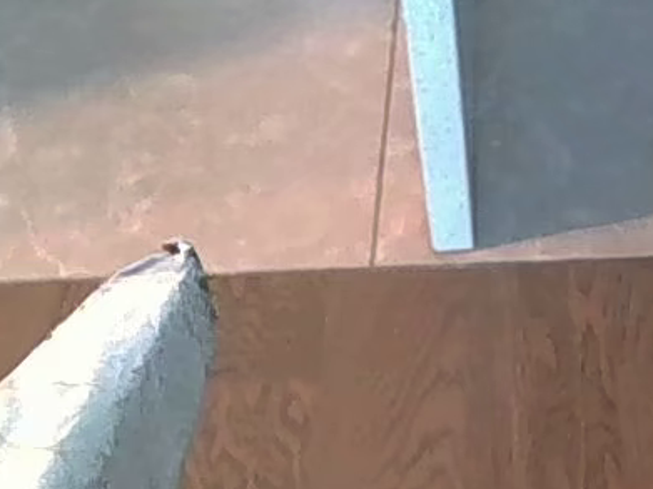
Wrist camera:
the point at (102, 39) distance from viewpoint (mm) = 1367
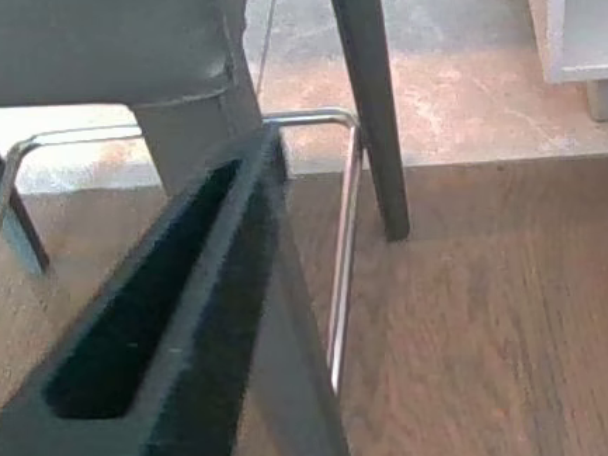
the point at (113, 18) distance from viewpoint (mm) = 313
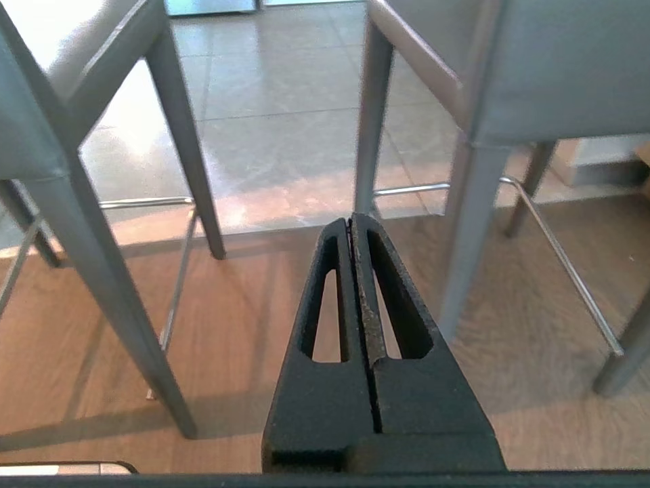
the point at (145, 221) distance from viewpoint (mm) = 1089
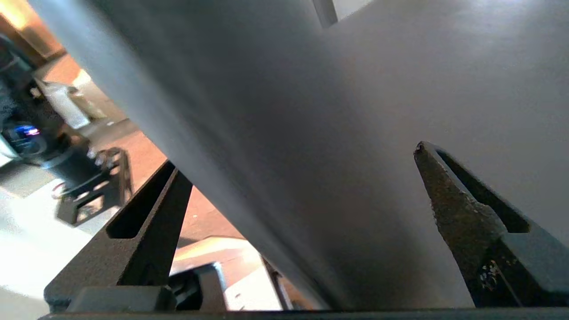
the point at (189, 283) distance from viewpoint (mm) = 612
